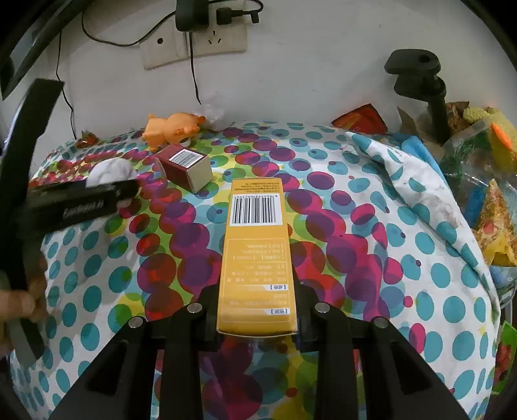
- Compute the position of the orange toy relative to the camera in metres. Axis convention: x forward, y left, z up.
= (0.215, 0.127, 0.117)
